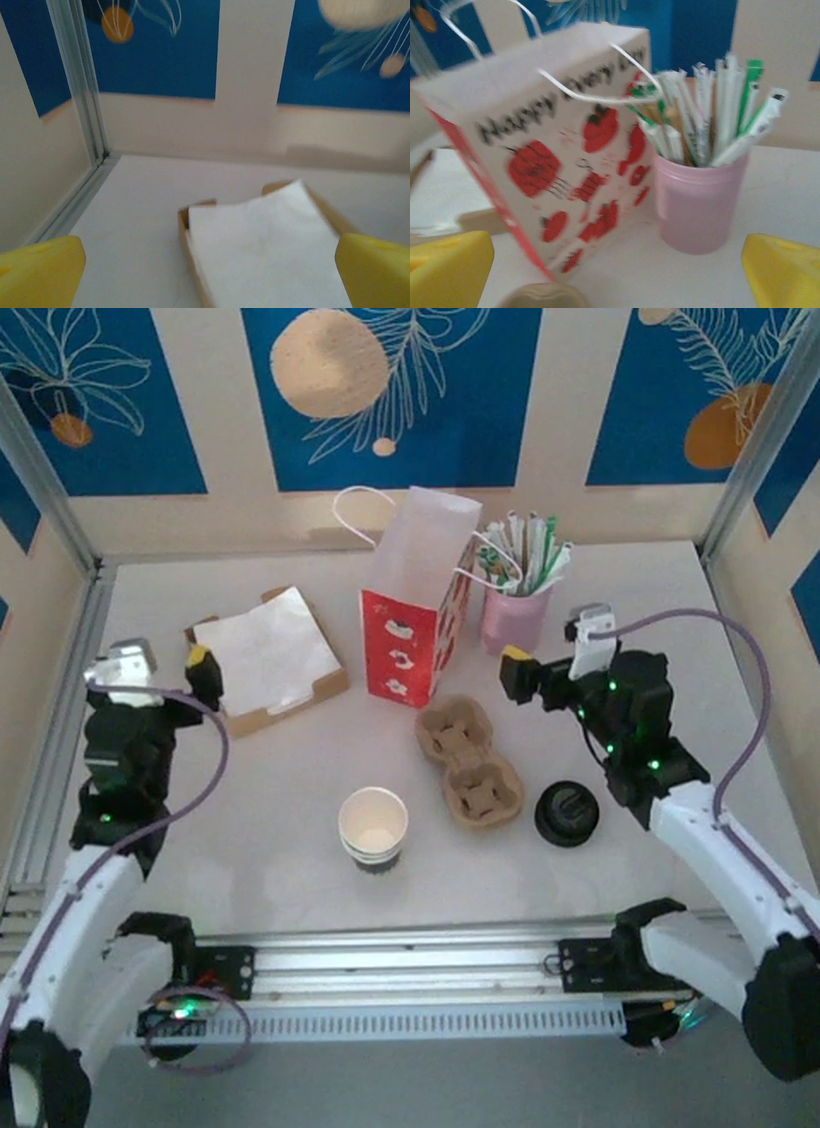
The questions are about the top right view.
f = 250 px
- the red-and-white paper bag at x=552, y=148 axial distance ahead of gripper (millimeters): 136
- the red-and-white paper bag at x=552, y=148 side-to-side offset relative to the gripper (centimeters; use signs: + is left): 5.9
